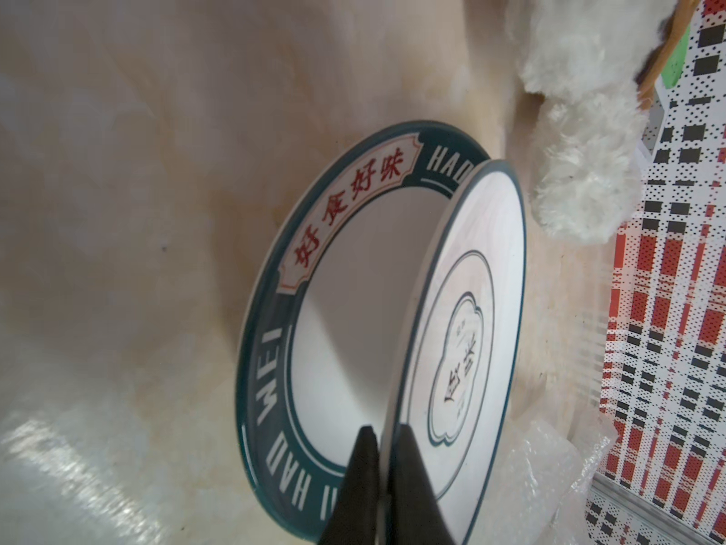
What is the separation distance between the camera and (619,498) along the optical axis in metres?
0.793

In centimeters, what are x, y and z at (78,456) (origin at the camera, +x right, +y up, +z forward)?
(-9.4, -5.7, 10.8)

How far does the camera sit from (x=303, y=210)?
10.1cm

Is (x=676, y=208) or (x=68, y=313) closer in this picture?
(x=68, y=313)

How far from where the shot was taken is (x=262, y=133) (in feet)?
0.388

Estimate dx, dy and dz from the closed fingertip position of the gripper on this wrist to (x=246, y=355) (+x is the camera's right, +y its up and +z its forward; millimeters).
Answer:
(-44, 24, 8)

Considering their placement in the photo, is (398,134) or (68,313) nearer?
(68,313)

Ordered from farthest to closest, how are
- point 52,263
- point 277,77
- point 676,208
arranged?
point 676,208, point 277,77, point 52,263

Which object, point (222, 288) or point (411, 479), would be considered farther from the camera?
point (222, 288)

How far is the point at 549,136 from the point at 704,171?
459mm

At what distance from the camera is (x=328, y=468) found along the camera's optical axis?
148mm

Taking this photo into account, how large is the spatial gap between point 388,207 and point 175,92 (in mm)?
88

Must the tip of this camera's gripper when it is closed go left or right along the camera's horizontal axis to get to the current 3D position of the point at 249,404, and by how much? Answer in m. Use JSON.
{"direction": "left", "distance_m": 0.044}

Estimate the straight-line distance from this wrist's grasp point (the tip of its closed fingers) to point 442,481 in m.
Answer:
0.088

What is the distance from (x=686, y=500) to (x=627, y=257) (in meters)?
0.598

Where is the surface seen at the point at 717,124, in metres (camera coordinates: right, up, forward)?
(0.490, 0.192, 0.388)

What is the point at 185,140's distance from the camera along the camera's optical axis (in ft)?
0.346

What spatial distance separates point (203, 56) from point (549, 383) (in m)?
0.487

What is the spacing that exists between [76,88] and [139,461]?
117 millimetres

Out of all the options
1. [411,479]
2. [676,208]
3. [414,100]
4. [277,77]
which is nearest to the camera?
[411,479]

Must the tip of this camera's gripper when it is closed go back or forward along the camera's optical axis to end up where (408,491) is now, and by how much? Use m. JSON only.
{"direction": "back", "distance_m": 0.028}

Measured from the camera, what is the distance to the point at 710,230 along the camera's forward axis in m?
0.442

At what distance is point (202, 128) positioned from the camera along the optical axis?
0.107 m

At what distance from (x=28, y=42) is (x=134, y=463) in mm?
126

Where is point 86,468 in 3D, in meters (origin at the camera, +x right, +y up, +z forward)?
(-0.093, -0.062, 0.110)

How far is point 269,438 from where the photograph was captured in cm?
11.8

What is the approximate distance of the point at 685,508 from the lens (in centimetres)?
68.1
